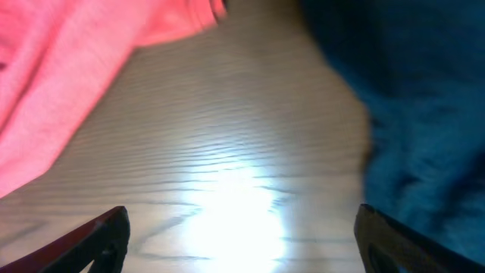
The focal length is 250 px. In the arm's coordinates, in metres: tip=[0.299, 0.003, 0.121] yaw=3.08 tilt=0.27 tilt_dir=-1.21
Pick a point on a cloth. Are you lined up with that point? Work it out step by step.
Cloth: pixel (70, 39)
Spot straight below the gripper: (257, 147)
Error right in the image: about -0.175 m
Error up in the image: about 0.097 m
Image right, in the arm's axes = (cos(yaw), sin(yaw)) = (cos(3.08), sin(3.08)) = (-0.998, 0.062)
Image up, in the arm's axes = (-sin(yaw), cos(yaw)) = (-0.062, -0.998)
Move = error right * image right + error up * image up = -0.175 * (-0.998, 0.062) + 0.097 * (-0.062, -0.998) = (0.169, -0.108) m
New position = tip + move = (0.299, 0.003) + (0.169, -0.108) = (0.468, -0.105) m
Distance to move = sqrt(0.169^2 + (-0.108)^2) = 0.201 m
Lined up (within 0.02 m)? 0.201 >= 0.02, so no
